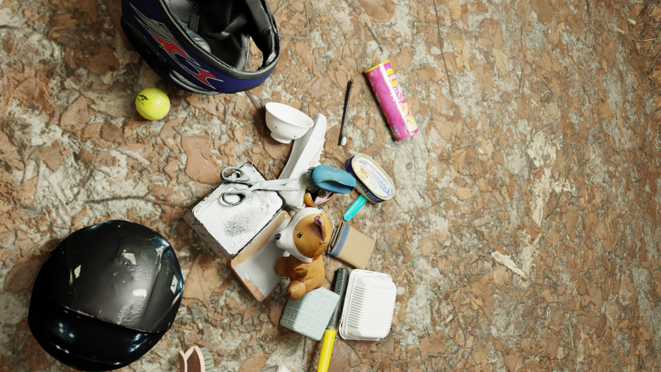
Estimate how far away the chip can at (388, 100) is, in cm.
128.7
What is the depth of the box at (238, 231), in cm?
103.0
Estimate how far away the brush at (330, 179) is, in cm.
107.6
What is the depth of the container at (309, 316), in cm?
108.0
